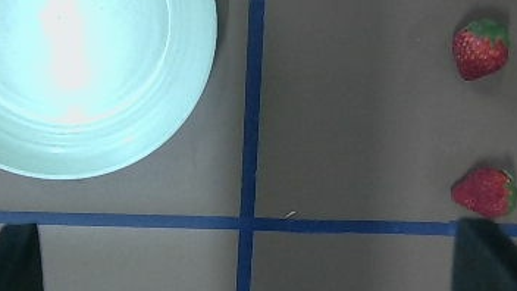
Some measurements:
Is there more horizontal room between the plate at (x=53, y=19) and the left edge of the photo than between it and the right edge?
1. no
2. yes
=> 1
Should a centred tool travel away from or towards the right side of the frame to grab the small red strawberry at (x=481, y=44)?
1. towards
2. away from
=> 1
